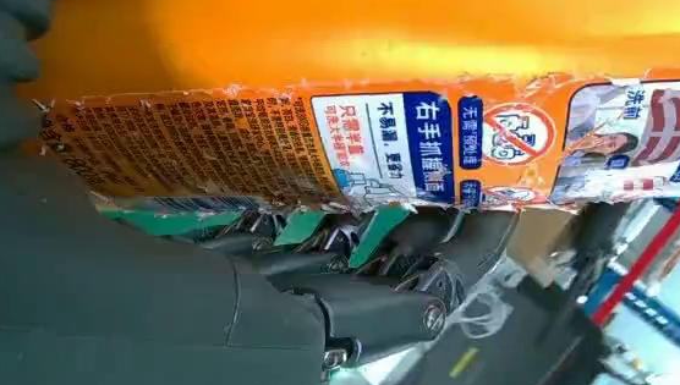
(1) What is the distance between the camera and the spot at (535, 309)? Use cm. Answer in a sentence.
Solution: The range from the camera to the spot at (535, 309) is 94.8 cm.
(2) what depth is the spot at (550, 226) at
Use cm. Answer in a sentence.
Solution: The estimated depth of the spot at (550, 226) from the camera is 72.8 cm.
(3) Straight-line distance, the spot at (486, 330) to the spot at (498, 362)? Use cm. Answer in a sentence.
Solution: The estimated distance from the spot at (498, 362) to the spot at (486, 330) is 5.9 cm.
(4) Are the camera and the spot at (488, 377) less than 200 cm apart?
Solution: Yes
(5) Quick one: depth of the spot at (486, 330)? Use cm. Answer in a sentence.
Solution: The range from the camera to the spot at (486, 330) is 96.9 cm.
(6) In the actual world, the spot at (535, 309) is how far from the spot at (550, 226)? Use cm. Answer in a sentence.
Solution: Going straight from the spot at (535, 309) to the spot at (550, 226) covers 28.2 cm.
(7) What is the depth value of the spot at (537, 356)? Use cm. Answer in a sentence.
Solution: The camera is separated from the spot at (537, 356) by 89.7 cm.
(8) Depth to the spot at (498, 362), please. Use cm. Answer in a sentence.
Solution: By my estimate, the spot at (498, 362) is 94.1 cm from the camera.
